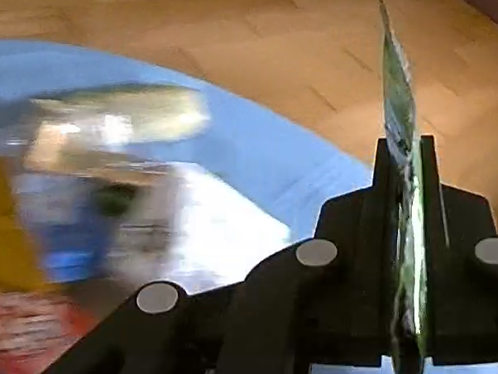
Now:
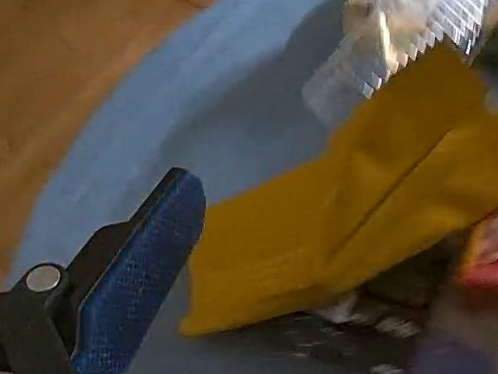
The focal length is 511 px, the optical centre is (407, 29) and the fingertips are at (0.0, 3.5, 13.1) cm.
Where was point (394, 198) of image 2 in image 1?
out of view
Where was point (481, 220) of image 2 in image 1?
out of view
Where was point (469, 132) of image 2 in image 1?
[10, 227]
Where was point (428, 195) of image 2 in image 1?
out of view
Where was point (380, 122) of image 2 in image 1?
out of view
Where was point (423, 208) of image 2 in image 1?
out of view
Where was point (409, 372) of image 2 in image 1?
out of view
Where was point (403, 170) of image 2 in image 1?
out of view
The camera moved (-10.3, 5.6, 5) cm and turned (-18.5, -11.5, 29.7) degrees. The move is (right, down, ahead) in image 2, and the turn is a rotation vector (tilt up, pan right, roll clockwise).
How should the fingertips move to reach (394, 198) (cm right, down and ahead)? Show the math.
In image 1: out of view, so can't triangulate
Depth ≈ 14.6 cm
Right of the camera ≈ -0.4 cm
Down from the camera ≈ 5.0 cm
Offset = (right, down, depth) − fingertips = (-0.4, 5.0, 14.6) − (0.0, 3.5, 13.1) = (-0.4, 1.5, 1.5) cm
Would closing now pinch that exact spot? no
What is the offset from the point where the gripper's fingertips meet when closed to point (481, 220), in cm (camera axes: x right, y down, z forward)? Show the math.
In image 1: out of view, so can't triangulate
Depth ≈ 15.7 cm
Right of the camera ≈ 2.4 cm
Down from the camera ≈ 6.2 cm
Offset = (right, down, depth) − fingertips = (2.4, 6.2, 15.7) − (0.0, 3.5, 13.1) = (2.4, 2.7, 2.6) cm
Would closing now pinch that exact spot? no
